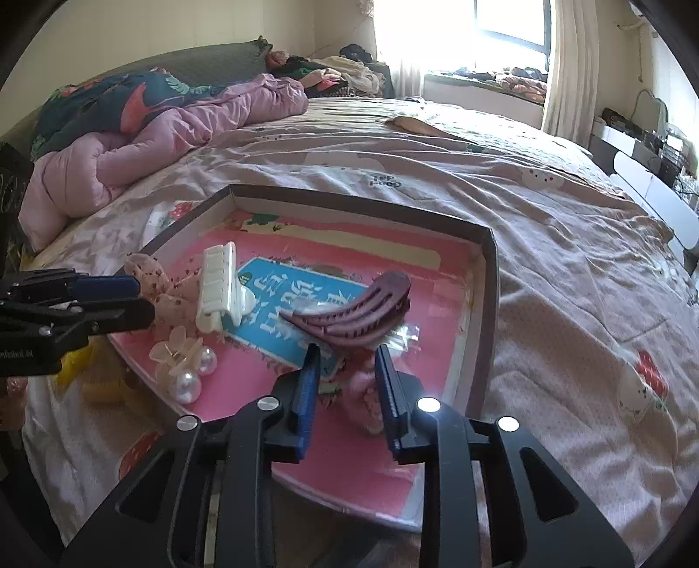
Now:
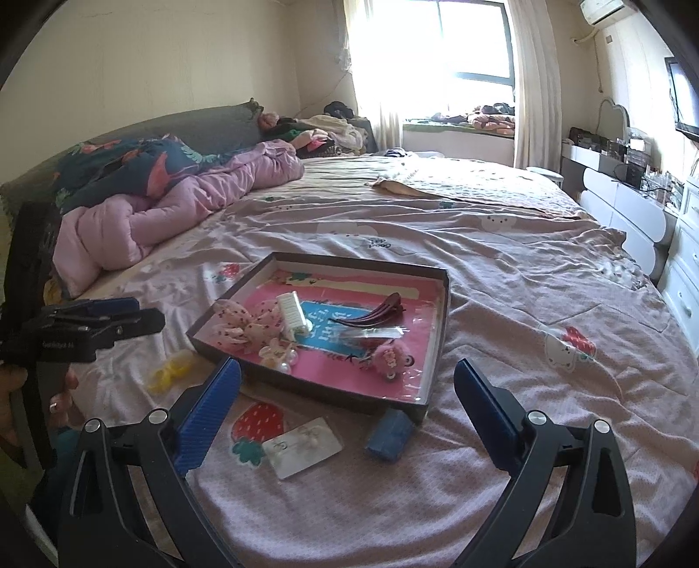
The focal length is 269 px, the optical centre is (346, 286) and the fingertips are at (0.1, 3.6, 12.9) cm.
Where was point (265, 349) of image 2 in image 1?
[161, 347]
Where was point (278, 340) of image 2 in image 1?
[185, 330]
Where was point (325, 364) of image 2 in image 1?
[261, 381]
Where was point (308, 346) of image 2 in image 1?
[240, 339]
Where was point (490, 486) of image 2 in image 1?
out of view
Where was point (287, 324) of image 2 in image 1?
[201, 303]
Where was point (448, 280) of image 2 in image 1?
[494, 246]
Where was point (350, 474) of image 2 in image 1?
out of view
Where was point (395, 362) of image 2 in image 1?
[381, 414]
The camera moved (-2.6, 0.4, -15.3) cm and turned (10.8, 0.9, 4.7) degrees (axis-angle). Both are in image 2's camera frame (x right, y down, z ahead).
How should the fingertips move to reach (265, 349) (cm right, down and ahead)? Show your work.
Match in image 1: (161, 347)
Lens distortion: too large to triangulate
Estimated depth ≈ 28.1 cm
Right of the camera ≈ -8.9 cm
Down from the camera ≈ 6.9 cm
Offset = (right, down, depth) − fingertips = (-8.9, 6.9, 28.1) − (0.1, 3.6, 12.9) = (-9.0, 3.3, 15.2) cm
If I closed now, would that point be between the fingertips? no
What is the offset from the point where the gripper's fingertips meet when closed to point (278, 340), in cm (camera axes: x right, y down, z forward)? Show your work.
Match in image 1: (185, 330)
Lens distortion: too large to triangulate
Estimated depth ≈ 29.6 cm
Right of the camera ≈ -7.8 cm
Down from the camera ≈ 6.1 cm
Offset = (right, down, depth) − fingertips = (-7.8, 6.1, 29.6) − (0.1, 3.6, 12.9) = (-7.9, 2.5, 16.7) cm
If I closed now, would that point be between the fingertips? no
